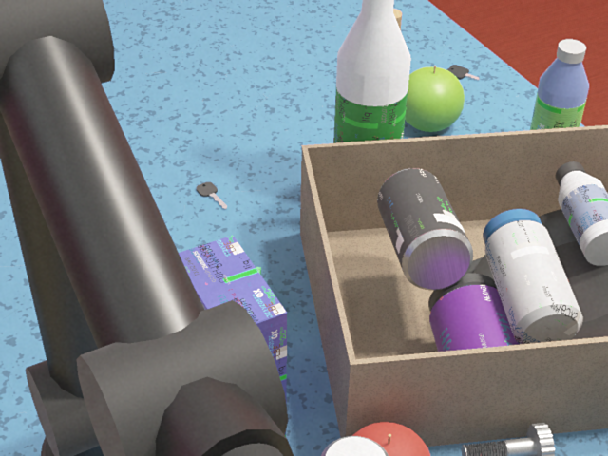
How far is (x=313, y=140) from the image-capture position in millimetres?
1270

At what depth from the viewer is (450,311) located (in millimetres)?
933

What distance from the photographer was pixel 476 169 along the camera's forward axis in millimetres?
1106

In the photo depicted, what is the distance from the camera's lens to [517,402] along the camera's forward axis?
898 mm

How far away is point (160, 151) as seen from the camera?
1247mm

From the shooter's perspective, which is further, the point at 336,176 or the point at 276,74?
the point at 276,74

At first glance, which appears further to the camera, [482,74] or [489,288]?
[482,74]

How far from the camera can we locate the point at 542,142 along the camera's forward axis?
3.589 feet

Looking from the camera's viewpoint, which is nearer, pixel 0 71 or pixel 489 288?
pixel 0 71

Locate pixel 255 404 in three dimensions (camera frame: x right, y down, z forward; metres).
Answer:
(-0.024, 0.088, 0.512)

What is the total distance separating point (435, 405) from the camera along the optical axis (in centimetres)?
88.6

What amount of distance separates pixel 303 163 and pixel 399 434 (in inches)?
12.82

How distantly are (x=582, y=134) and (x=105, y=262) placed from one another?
68.9 centimetres

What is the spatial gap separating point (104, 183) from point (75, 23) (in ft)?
0.353

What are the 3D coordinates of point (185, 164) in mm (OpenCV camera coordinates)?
(-141, -75, 1228)

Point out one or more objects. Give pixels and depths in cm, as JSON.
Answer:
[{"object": "key", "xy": [210, 192], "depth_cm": 118.5}, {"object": "bottle", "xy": [585, 210], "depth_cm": 101.1}]

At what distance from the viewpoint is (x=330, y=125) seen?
1.293m

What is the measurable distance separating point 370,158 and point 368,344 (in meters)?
0.198
